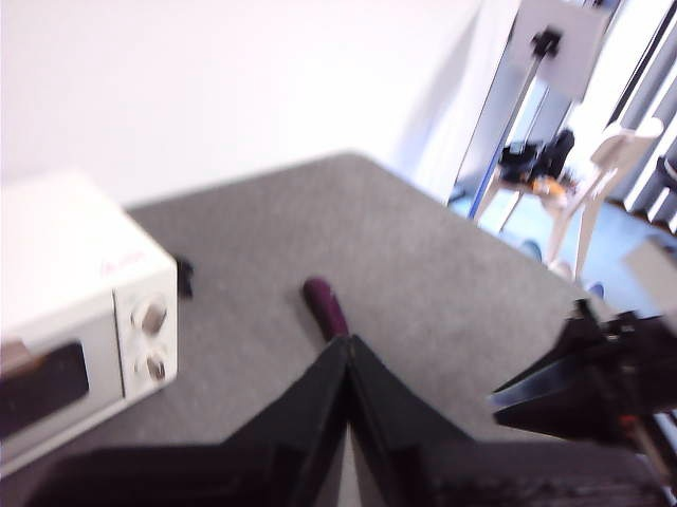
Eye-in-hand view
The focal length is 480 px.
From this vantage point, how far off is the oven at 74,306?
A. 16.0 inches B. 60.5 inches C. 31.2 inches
A
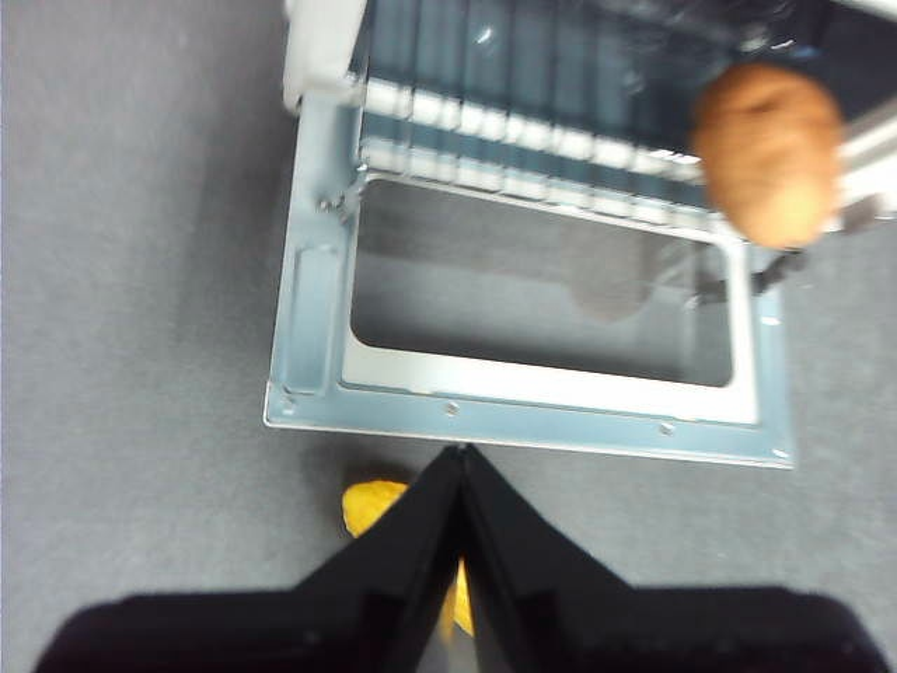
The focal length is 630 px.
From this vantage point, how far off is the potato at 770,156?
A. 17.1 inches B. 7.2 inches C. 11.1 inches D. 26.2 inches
C
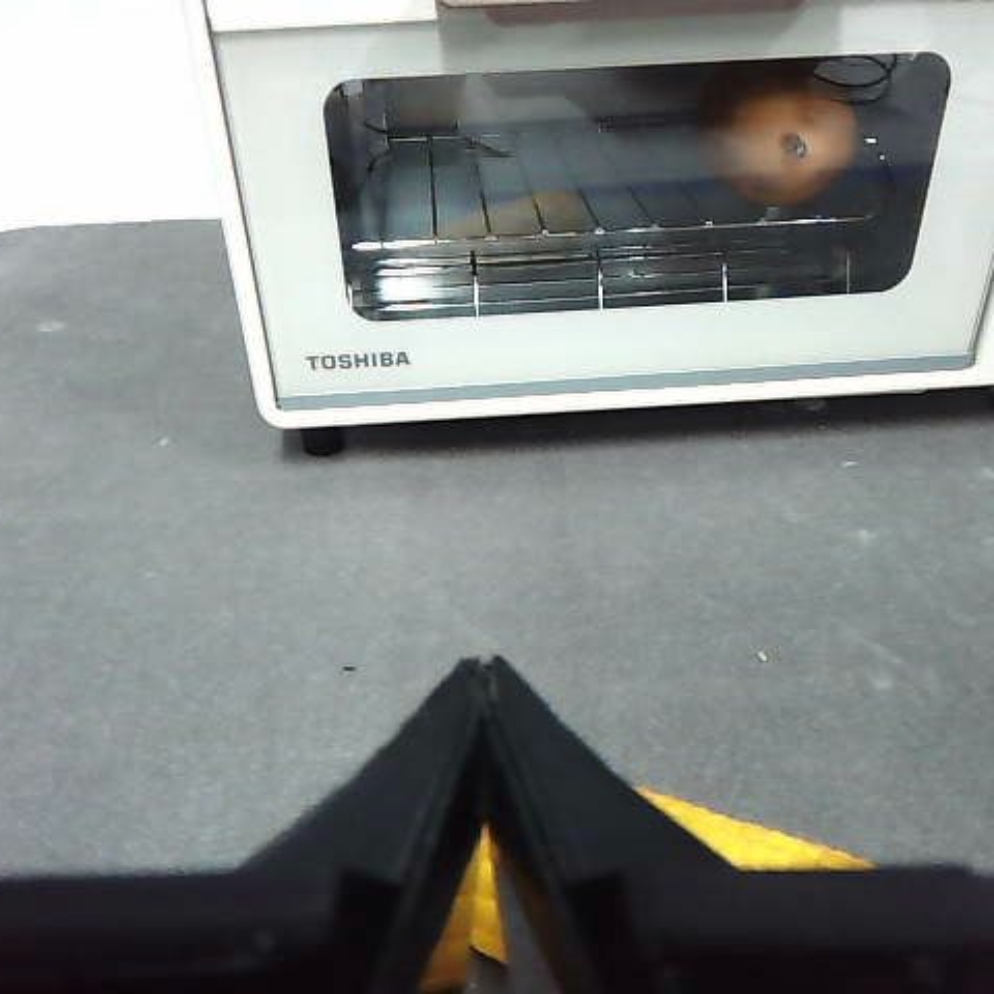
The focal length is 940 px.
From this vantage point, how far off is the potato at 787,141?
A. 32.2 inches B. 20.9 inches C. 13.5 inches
C
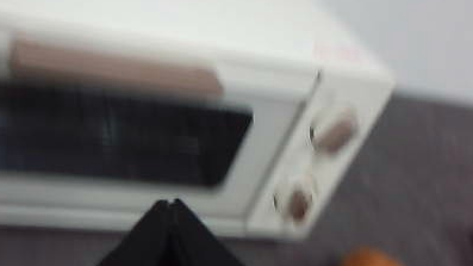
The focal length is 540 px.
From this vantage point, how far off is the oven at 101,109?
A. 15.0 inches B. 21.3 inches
A
